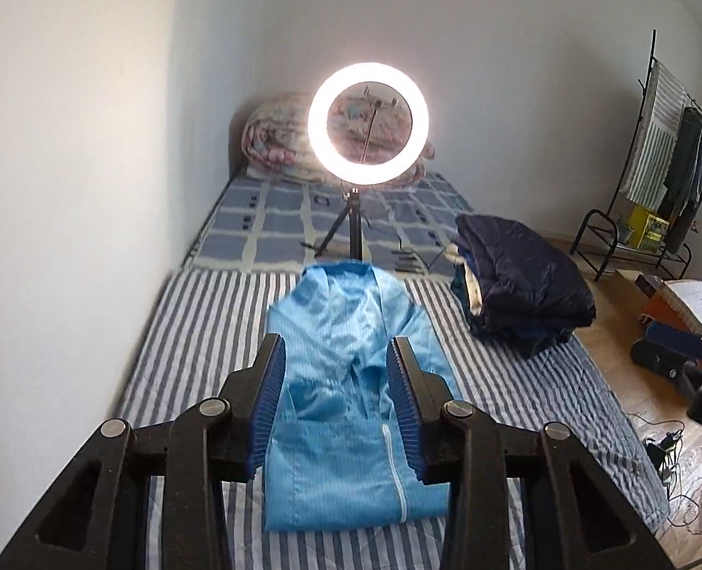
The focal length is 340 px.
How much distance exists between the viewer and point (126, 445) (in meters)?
0.067

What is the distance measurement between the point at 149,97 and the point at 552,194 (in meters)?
2.388

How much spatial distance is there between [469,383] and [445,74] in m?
1.626

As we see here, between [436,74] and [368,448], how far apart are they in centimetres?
177.1

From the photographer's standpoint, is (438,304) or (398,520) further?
(438,304)

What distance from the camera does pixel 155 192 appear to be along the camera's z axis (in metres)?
0.570

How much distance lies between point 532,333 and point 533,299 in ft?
0.304

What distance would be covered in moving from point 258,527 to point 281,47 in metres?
1.796

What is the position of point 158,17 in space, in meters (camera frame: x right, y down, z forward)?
(-0.332, -0.464, 0.377)

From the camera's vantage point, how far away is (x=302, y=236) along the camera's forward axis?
3.090 ft

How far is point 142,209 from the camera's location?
20.76 inches

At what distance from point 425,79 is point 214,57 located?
119.8cm

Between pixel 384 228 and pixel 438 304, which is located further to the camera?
pixel 384 228

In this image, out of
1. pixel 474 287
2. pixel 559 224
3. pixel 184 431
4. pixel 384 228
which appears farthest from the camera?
pixel 559 224

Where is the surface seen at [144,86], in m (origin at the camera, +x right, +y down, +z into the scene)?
(-0.350, -0.335, 0.421)

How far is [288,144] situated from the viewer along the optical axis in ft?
3.914

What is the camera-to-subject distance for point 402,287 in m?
0.738

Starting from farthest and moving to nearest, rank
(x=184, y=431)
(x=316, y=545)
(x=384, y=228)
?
(x=384, y=228), (x=316, y=545), (x=184, y=431)

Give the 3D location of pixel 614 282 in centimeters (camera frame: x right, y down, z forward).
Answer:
(180.5, 2.2, 178.9)

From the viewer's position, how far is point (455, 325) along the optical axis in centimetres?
72.3

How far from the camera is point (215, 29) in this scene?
0.676m

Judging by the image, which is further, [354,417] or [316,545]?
[354,417]

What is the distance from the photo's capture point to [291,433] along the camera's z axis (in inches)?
17.19
